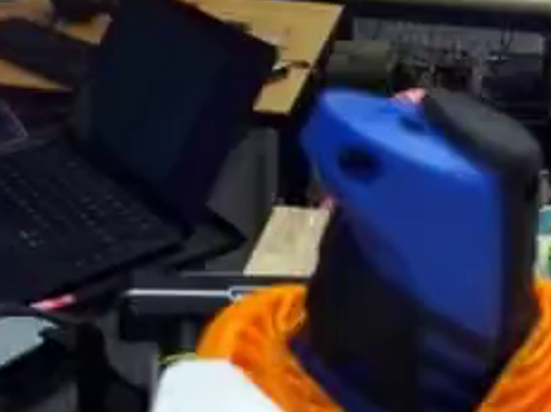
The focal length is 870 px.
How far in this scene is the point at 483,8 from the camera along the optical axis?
2003 mm

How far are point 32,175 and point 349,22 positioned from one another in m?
1.220

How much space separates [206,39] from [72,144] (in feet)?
0.754

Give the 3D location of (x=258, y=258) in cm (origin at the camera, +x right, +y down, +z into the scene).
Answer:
(-1.4, 5.2, 86.3)

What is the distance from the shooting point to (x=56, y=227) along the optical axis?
0.904 meters

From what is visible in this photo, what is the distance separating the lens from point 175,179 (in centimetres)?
91.9

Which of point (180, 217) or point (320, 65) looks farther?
point (320, 65)

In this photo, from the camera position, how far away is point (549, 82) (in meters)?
2.608

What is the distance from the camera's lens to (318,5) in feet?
6.245

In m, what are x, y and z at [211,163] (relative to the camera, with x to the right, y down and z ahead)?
(-0.062, -0.043, 0.890)

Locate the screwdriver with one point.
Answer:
[411,289]

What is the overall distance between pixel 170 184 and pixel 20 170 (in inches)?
7.75

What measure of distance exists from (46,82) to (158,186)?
646mm

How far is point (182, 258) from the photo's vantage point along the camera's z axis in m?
0.851

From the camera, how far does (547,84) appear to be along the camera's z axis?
2.646 metres

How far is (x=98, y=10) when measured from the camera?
5.944 feet
